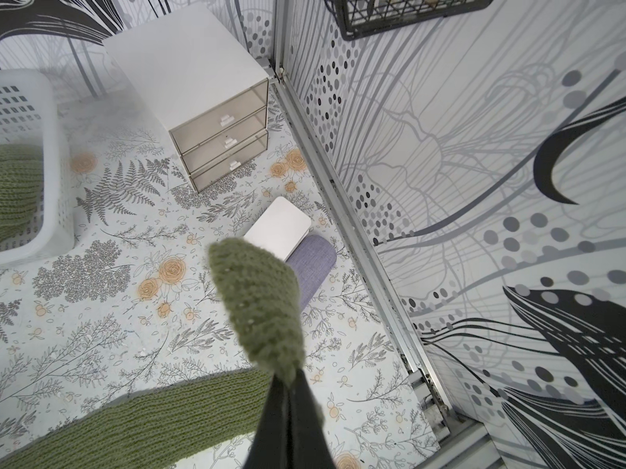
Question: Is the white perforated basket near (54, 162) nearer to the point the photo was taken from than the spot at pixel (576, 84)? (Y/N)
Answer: N

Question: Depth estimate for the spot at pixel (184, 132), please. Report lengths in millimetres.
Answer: ~317 millimetres

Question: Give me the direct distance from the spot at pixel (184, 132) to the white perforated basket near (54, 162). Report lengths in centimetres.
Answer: ~17.0 centimetres

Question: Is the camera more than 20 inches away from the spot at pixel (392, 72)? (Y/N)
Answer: N

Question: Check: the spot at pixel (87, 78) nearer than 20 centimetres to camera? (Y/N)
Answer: N

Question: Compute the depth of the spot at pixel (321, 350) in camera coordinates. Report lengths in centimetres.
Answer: ~39.4 centimetres

